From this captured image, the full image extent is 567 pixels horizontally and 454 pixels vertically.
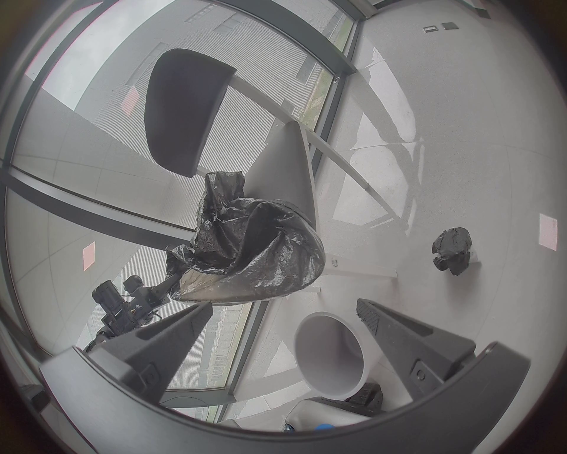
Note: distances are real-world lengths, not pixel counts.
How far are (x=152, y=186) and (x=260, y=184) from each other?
597 mm

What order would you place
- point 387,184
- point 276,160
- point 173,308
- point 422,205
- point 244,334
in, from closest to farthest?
point 276,160, point 422,205, point 387,184, point 173,308, point 244,334

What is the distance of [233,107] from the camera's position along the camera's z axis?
0.65m

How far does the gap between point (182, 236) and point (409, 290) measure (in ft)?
2.77

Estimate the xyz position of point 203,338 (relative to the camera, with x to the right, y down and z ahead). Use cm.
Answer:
(-55.5, 78.0, 86.1)

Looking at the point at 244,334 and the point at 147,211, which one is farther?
the point at 244,334

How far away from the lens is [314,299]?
64.8 cm

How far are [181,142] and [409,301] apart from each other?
0.83 metres

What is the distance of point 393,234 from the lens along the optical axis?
0.45m

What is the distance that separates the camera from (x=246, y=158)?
2.358ft

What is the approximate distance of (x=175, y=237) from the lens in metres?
0.52

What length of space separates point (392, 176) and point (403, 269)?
340 millimetres

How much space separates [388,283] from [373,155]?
0.53 metres

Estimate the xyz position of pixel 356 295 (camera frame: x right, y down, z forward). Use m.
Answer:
(0.274, 0.250, 0.504)

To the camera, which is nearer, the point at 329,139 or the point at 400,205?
the point at 400,205

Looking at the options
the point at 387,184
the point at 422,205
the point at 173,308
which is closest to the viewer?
the point at 422,205

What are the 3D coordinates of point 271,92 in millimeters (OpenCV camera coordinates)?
(-59, -743, 671)

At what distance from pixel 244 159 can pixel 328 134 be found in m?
0.54

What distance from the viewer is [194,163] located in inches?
17.25

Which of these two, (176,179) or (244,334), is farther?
(244,334)

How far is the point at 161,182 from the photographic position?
571mm

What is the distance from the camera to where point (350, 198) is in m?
0.63

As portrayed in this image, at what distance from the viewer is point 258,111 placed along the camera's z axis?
682mm
